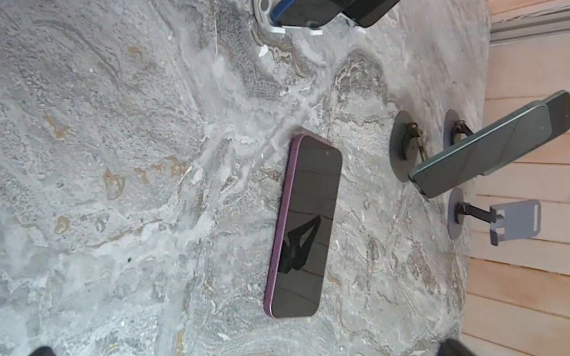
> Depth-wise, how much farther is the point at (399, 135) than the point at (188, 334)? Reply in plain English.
Estimated 23.9 centimetres.
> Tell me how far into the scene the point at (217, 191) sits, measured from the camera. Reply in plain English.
The depth is 27.2 centimetres.
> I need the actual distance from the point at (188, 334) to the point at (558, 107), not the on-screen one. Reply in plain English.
About 59.1 centimetres.
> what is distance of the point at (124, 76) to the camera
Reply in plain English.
Maybe 21.1 centimetres.
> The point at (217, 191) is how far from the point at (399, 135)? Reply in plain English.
It comes to 30.6 centimetres.
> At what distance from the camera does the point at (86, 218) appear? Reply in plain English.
I'd estimate 20.2 centimetres.
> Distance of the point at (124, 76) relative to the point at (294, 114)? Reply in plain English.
Somewhere around 16.0 centimetres.
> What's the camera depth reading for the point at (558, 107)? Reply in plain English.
About 58.4 centimetres from the camera.
